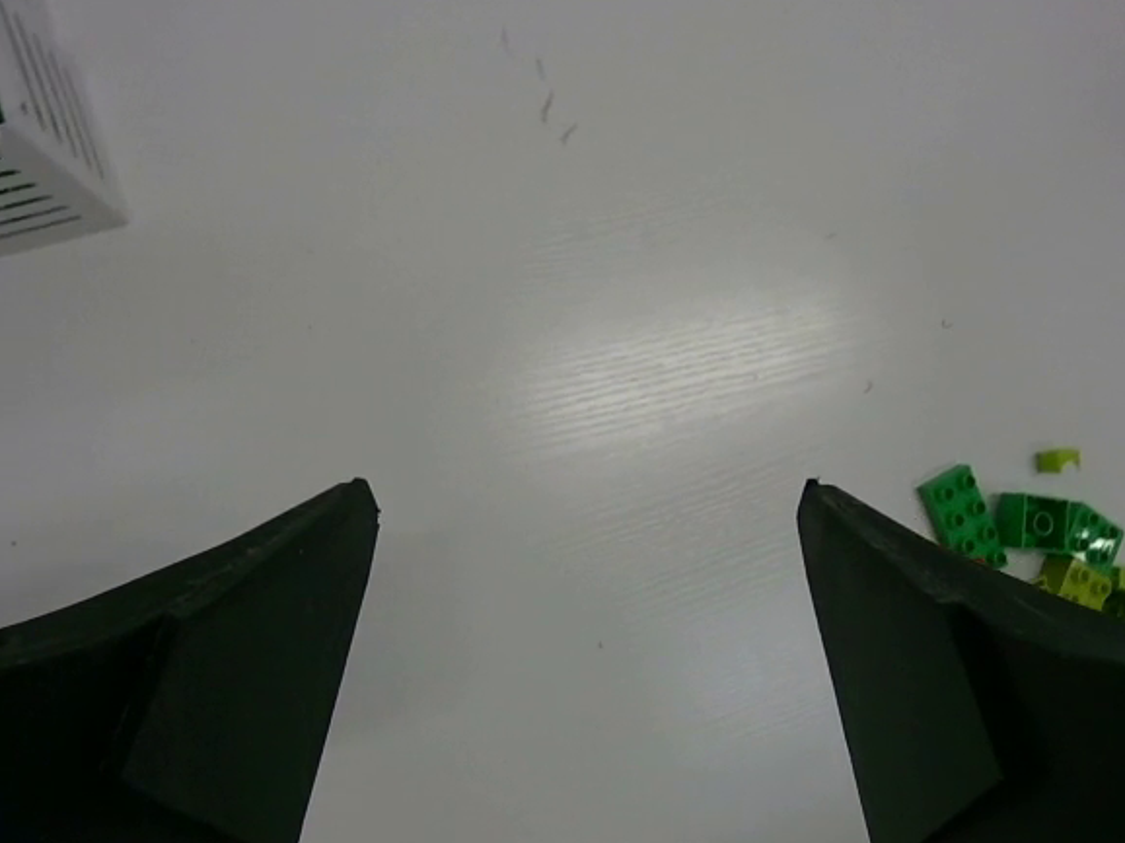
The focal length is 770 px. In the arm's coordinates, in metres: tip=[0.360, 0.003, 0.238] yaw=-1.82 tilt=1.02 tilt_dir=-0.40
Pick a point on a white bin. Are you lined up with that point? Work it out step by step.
White bin: pixel (37, 154)
Going straight down, the gripper lands at: (490, 505)
Offset right in the image ≈ -0.162 m
Offset up in the image ≈ 0.119 m
Image right, in the arm's axes = (cos(yaw), sin(yaw)) = (cos(-1.82), sin(-1.82)) = (-0.247, -0.969)
Image up, in the arm's axes = (-sin(yaw), cos(yaw)) = (0.969, -0.247)
Move = offset right * image right + offset up * image up = -0.162 * (-0.247, -0.969) + 0.119 * (0.969, -0.247) = (0.155, 0.128) m
Target = tip + move = (0.360, 0.003) + (0.155, 0.128) = (0.515, 0.131) m
Distance to move = sqrt(0.155^2 + 0.128^2) = 0.201 m
Lined up (within 0.02 m)? 0.201 >= 0.02, so no
